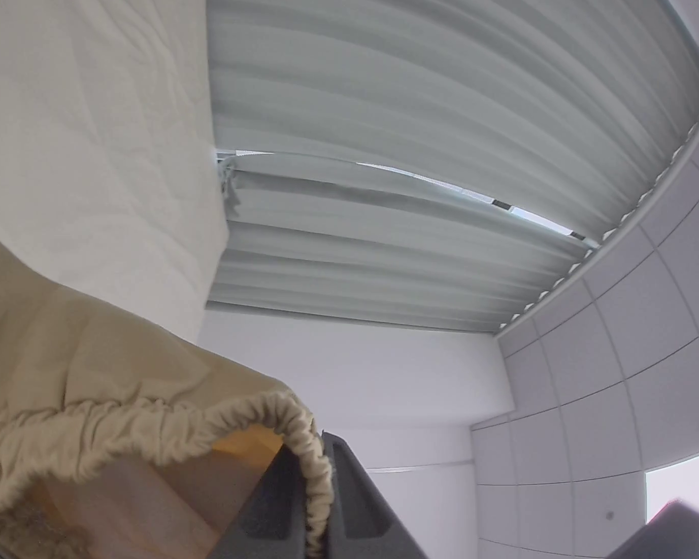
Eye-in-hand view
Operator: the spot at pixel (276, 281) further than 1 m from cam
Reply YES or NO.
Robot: YES.
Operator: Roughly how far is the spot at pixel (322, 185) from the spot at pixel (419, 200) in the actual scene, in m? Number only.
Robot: 0.50
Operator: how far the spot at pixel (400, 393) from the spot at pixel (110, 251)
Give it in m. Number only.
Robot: 2.15
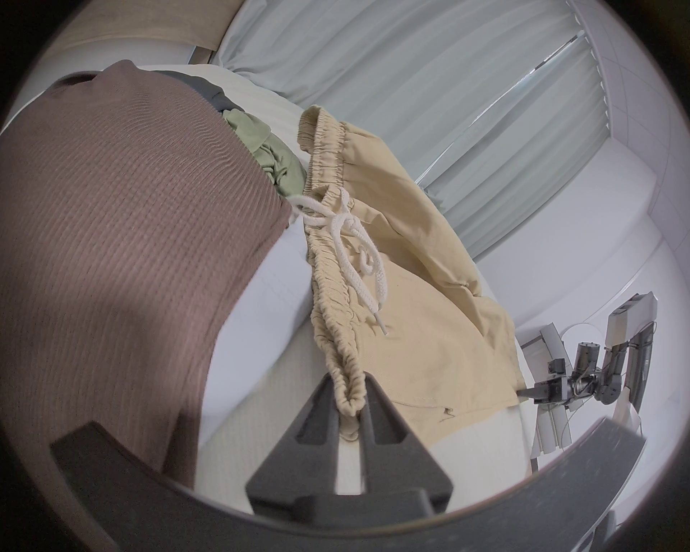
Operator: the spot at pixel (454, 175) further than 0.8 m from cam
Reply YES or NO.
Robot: YES.
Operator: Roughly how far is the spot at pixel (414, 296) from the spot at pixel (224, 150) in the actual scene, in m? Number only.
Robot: 0.20
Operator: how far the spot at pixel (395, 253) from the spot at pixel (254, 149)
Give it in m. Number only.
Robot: 0.16
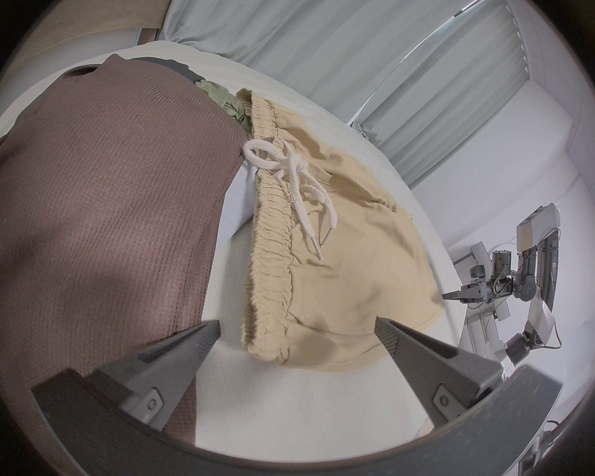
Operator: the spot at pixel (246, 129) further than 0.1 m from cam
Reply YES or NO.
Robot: YES.
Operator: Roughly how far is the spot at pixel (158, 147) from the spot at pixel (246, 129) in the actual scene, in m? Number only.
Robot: 0.13
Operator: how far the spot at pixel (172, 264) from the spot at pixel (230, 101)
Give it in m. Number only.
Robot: 0.23
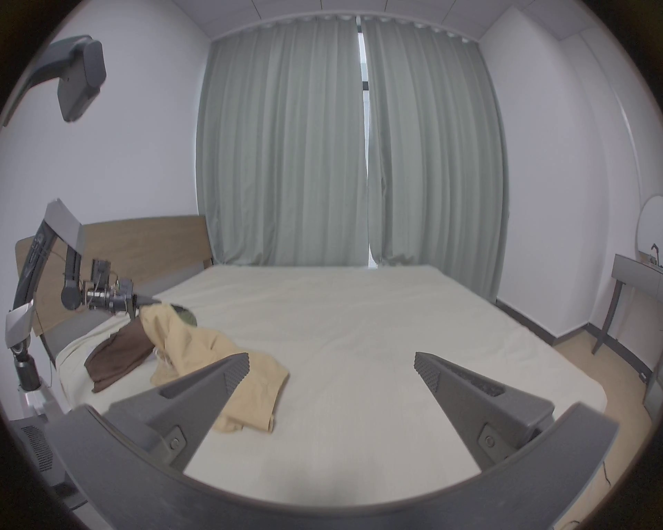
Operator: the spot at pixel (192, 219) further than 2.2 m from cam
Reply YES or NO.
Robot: NO.
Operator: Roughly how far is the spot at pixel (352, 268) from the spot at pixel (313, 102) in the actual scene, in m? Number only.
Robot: 1.41
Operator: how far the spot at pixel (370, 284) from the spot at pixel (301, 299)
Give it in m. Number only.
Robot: 0.43
